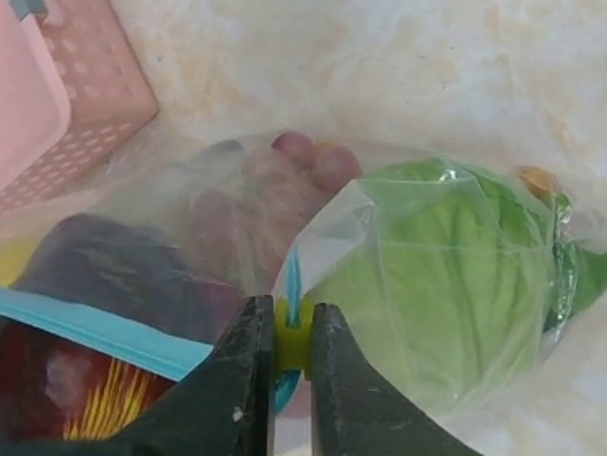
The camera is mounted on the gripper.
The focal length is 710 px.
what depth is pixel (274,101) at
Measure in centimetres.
40 cm.

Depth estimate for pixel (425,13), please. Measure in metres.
0.35 m.

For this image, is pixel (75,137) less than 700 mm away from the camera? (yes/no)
Yes.

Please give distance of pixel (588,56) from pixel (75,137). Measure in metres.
0.27 m.

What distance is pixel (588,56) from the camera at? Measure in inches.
12 in.

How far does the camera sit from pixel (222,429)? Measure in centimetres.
8 cm.

